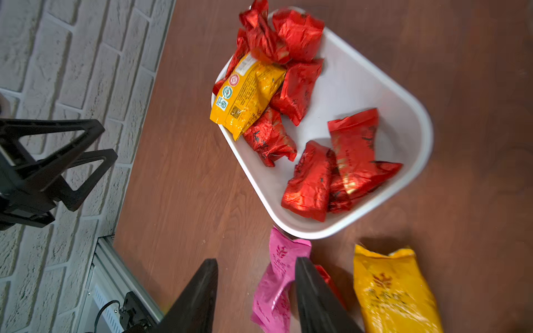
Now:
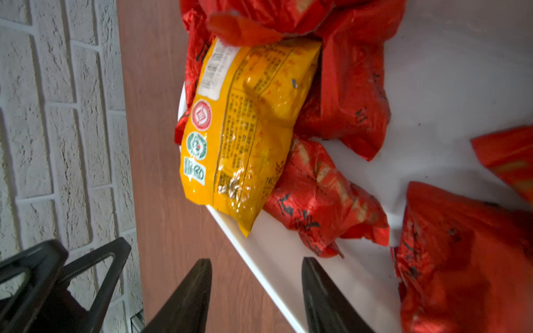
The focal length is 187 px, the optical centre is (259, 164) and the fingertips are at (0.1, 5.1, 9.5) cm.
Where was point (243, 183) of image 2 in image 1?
[242, 113]
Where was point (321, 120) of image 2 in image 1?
[280, 100]
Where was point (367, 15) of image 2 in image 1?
[304, 67]
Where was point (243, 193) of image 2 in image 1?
[241, 117]
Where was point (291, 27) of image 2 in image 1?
[276, 60]
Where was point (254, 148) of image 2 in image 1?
[251, 99]
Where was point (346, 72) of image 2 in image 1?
[293, 83]
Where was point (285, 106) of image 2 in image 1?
[268, 88]
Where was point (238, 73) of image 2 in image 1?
[254, 68]
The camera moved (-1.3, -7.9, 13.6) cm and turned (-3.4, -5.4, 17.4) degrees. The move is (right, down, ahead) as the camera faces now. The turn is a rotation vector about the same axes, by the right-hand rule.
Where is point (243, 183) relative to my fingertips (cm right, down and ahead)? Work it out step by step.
Same point in image 1: (242, 113)
Lens distortion: small, but non-square pixels can throw off triangulation
Depth by eye ~ 10.0 cm
Right of the camera = (x - centre x) * depth / focal length = (243 - 259) * 10.0 / 187 = -0.9 cm
Down from the camera = (y - centre y) * depth / focal length = (183 - 164) * 10.0 / 187 = 1.0 cm
From the fingertips = (right, down, depth) - fingertips = (-0.9, 1.0, 10.0) - (0.1, 5.1, 9.5) = (-1.0, -4.1, 0.5) cm
If I closed now, would that point be between the fingertips? no
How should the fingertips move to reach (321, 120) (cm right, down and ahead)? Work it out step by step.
Same point in image 1: (280, 100)
Lens distortion: small
Without the rotation = (280, 100) rotated by (3.4, 5.4, -17.4) degrees = (276, 81)
Disparity in x = 276 - 321 = -45 px
Pixels from centre = 276 - 259 = 17 px
Depth = (focal length * move right - pixels from centre * move ahead) / disparity = (187 * (-1.3) - 17 * 13.6) / (-45) = (-243.1 - 231.2) / (-45) = -474.3 / (-45) = 10.5 cm
Right of the camera ~ 3.5 cm
Down from the camera ~ -2.3 cm
From the fingertips = (right, down, depth) - fingertips = (3.5, -2.3, 10.5) - (0.1, 5.1, 9.5) = (3.4, -7.4, 1.0) cm
If I closed now, would that point be between the fingertips? no
